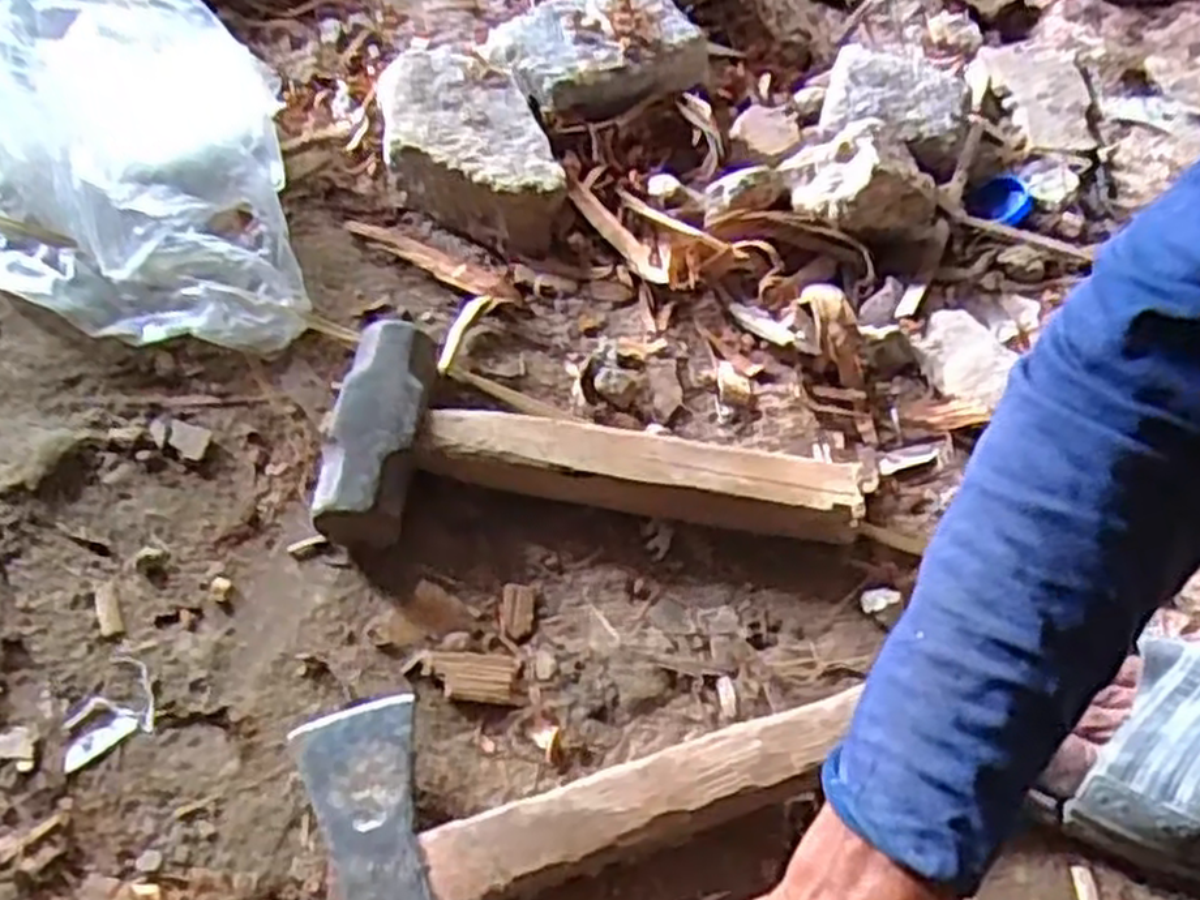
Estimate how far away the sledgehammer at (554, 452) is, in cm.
52.5
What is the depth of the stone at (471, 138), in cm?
65.8
